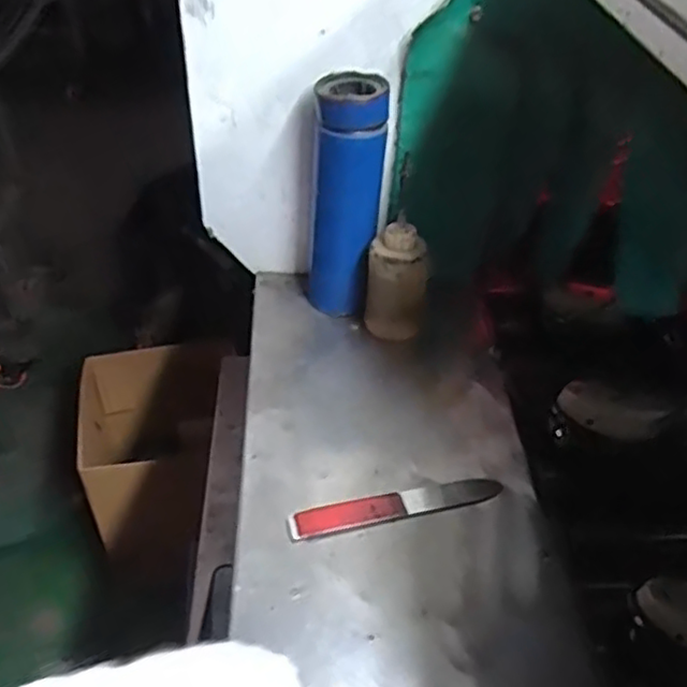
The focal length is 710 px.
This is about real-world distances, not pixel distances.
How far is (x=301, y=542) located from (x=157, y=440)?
3.003 feet

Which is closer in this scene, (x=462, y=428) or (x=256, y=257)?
(x=462, y=428)

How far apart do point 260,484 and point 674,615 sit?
300 mm

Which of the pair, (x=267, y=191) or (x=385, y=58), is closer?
(x=385, y=58)

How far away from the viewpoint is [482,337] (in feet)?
2.265

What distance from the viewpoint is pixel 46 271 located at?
1653 mm

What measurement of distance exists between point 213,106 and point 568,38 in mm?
321

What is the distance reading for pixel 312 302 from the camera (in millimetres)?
739

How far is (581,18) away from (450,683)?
534mm

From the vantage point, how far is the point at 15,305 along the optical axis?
156.1cm

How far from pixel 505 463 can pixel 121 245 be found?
1.147 meters

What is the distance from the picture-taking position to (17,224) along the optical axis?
1.538 m

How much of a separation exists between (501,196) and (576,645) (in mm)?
422

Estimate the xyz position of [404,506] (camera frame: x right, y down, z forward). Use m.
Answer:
(0.046, 0.124, 0.539)

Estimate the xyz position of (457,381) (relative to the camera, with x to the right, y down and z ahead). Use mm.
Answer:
(105, 35, 651)

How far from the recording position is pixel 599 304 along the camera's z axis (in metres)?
0.681

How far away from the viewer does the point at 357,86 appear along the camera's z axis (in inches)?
24.36

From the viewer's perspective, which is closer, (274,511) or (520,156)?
(274,511)

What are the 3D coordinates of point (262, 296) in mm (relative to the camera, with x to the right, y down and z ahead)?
(-84, -48, 734)

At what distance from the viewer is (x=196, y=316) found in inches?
59.45

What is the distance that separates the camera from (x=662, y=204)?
2.136ft

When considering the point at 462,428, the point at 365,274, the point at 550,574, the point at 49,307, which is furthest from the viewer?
the point at 49,307

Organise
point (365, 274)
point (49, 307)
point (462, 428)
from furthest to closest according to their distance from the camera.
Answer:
point (49, 307) → point (365, 274) → point (462, 428)
